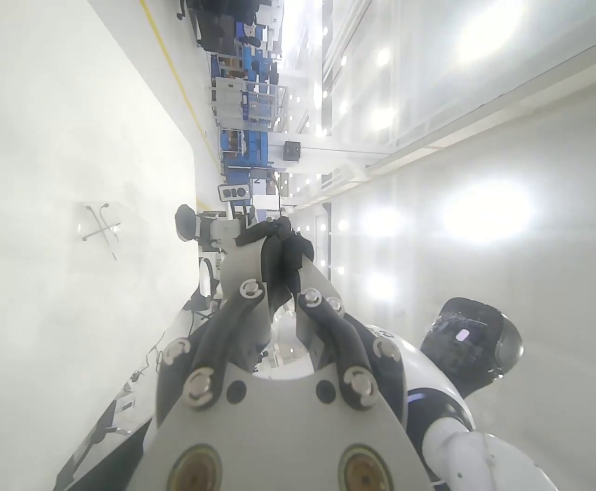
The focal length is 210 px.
From the viewpoint, the surface at (x=375, y=83) is farther than the surface at (x=487, y=240) by approximately 0.98 m.
In this image, the depth of the surface at (x=444, y=97) is roughly 3.80 m.
The distance between the lens and the surface at (x=250, y=152) is 5.46 m.
In this image, the surface at (x=229, y=175) is behind the surface at (x=86, y=70) by roughly 5.37 m.
